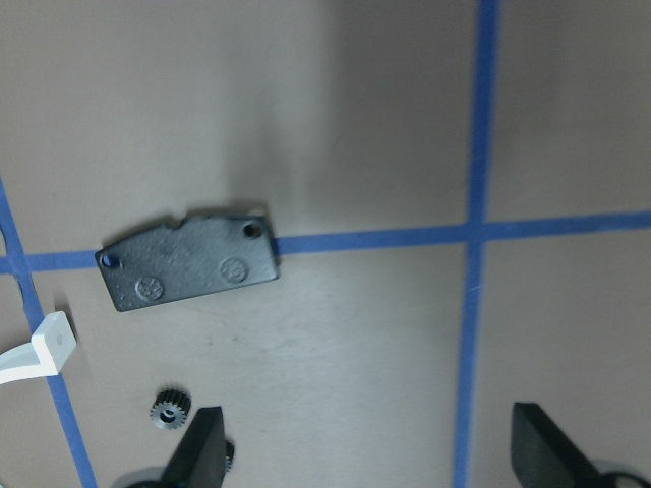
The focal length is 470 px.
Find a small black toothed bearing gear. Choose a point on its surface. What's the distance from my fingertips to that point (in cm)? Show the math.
Where the fingertips would meet: at (364, 415), depth ≈ 16.0 cm
Small black toothed bearing gear: at (170, 409), depth ≈ 27.2 cm
Ahead = object depth - fingertip depth = 27.2 - 16.0 = 11.2 cm
Right of the fingertips ≈ -10.4 cm
Down from the fingertips ≈ 3.7 cm
Total distance = √(ahead² + right² + down²) = √(11.2² + (-10.4)² + 3.7²) = 15.7 cm
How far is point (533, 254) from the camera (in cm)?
25.2
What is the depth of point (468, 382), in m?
0.281
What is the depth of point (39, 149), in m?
0.228
